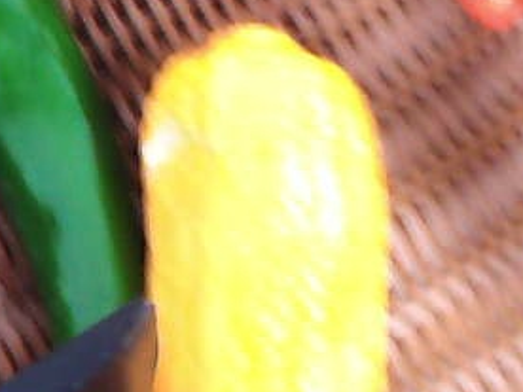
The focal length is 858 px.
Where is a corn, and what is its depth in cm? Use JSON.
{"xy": [268, 279], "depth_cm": 16.0}
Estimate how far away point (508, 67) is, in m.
0.223
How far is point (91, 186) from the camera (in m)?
0.182
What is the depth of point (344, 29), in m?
0.222
